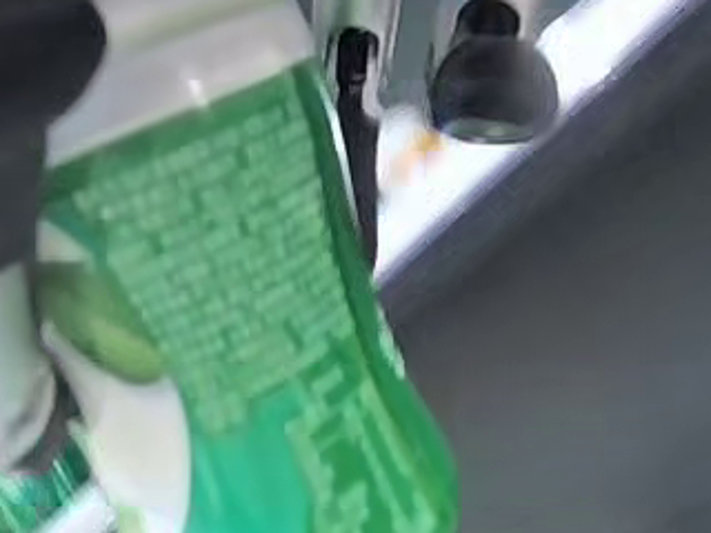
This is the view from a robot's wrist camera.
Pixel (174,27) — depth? 7.8 cm
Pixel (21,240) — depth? 7.0 cm
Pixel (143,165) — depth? 8.0 cm
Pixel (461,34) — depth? 11.6 cm
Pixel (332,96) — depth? 13.0 cm
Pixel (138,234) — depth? 8.3 cm
